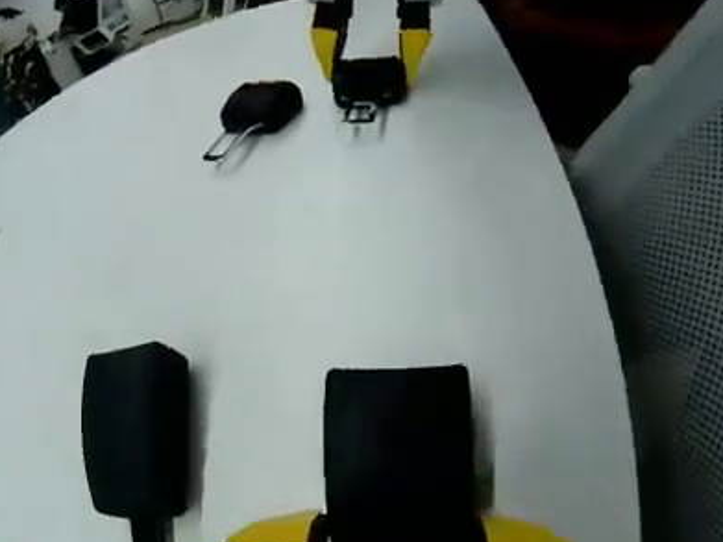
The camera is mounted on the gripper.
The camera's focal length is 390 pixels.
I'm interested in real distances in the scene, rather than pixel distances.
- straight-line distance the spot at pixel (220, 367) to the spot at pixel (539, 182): 0.195 m.
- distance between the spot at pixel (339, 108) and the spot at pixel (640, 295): 0.233 m.
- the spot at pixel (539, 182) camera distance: 0.205 m.
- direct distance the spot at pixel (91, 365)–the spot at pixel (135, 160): 0.222 m.
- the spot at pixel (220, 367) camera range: 0.171 m.
